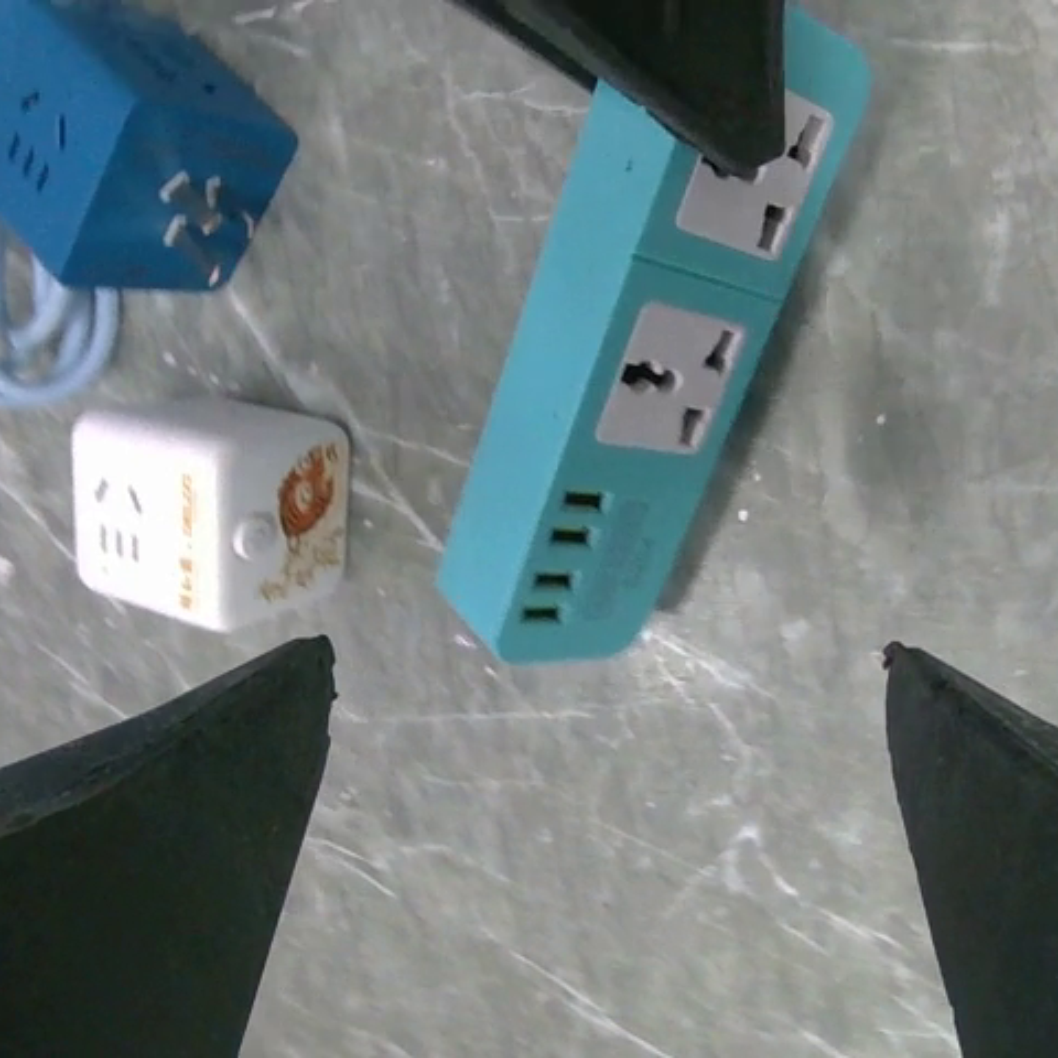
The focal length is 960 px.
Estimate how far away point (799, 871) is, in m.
0.274
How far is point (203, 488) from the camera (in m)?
0.254
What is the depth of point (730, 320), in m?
0.217
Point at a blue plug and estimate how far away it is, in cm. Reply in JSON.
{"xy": [122, 148], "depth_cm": 24.2}
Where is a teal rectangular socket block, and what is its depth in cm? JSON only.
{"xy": [673, 254], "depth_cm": 19.9}
